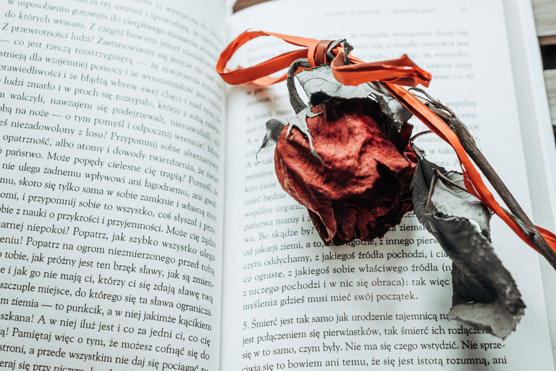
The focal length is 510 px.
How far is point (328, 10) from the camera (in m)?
0.249
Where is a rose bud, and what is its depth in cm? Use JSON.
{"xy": [345, 159], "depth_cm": 16.6}
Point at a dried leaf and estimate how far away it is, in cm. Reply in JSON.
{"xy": [466, 252], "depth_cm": 16.9}
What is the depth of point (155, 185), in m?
0.213
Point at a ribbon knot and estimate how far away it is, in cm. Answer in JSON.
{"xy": [316, 59], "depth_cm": 20.0}
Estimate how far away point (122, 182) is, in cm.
20.9
